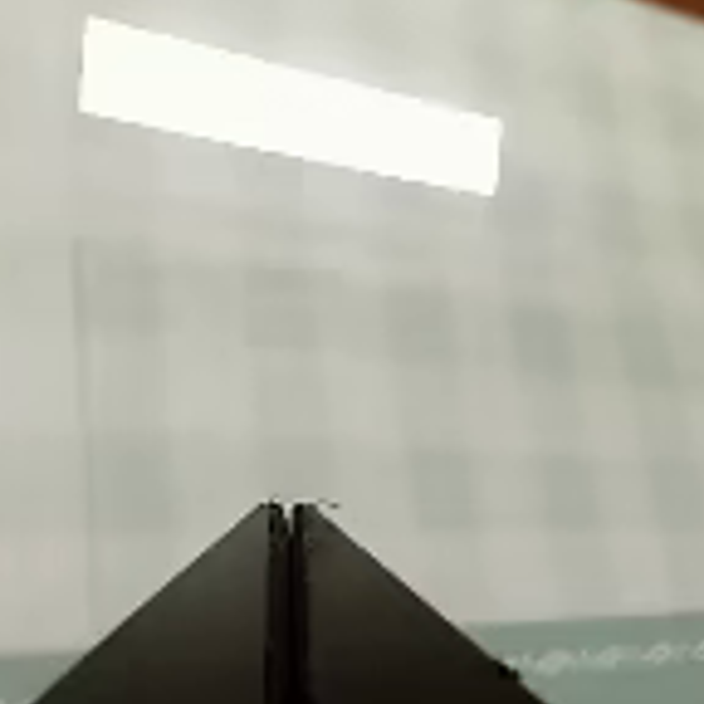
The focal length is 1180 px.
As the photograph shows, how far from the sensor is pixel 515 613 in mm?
531

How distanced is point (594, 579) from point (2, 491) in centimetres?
28.9

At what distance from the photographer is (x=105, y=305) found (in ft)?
1.524

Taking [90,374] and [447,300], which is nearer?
[90,374]

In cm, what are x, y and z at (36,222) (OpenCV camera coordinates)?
(-12.4, -5.1, 45.7)

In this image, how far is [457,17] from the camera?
2.136 ft

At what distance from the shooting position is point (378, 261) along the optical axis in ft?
1.820

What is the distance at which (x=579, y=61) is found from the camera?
2.289 ft

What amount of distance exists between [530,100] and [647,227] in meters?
0.099

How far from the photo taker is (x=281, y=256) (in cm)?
52.3

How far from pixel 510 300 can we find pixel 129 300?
0.689 feet

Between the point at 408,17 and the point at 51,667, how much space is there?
388mm

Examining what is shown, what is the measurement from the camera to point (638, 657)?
0.564 metres

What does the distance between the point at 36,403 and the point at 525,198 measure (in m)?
0.303

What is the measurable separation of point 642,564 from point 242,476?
0.226 metres

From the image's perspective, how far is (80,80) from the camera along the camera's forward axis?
0.493 m

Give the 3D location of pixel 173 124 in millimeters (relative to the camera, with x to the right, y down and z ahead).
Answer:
(-78, -100, 513)

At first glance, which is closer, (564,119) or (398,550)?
(398,550)

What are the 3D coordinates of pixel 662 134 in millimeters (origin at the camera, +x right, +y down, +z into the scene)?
(187, -131, 717)

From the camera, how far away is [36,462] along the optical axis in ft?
1.402
